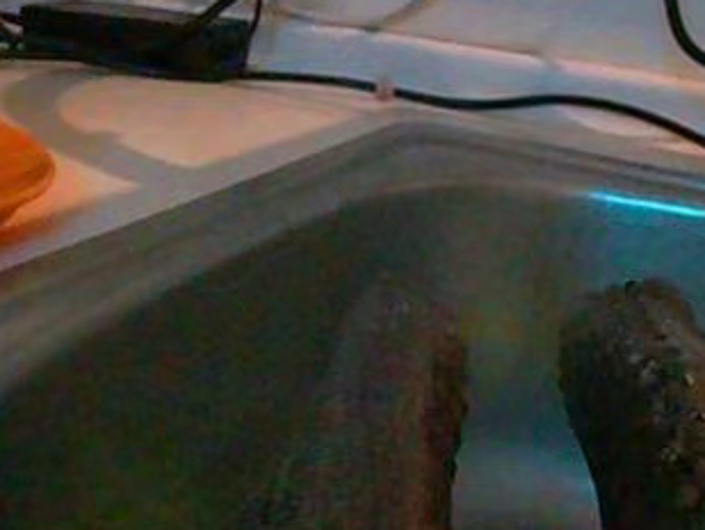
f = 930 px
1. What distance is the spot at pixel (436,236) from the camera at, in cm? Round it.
42 centimetres
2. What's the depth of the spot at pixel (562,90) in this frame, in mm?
503 millimetres
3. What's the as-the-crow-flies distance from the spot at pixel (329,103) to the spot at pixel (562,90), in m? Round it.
0.13 metres
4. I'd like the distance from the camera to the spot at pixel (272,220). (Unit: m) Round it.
0.36 metres
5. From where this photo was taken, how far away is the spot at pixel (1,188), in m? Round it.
0.31 metres
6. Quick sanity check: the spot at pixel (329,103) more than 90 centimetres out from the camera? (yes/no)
No
